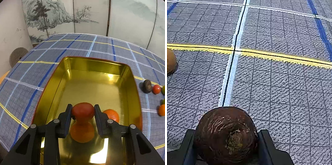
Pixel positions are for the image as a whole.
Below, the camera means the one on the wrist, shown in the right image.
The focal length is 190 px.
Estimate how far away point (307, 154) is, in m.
0.12
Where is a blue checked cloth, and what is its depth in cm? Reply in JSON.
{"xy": [290, 62], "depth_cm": 17.6}
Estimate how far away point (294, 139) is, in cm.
12.6
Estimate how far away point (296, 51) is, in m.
0.19
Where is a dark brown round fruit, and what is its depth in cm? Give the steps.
Location: (226, 138)
Edge pixels: (202, 115), (250, 160)
Span in the image = sqrt((250 - 202)**2 + (160 - 115)**2) = 66 px
True span ~ 3.9 cm
Distance = focal length * true span / span in the image = 190 * 3.9 / 66 = 11.2 cm
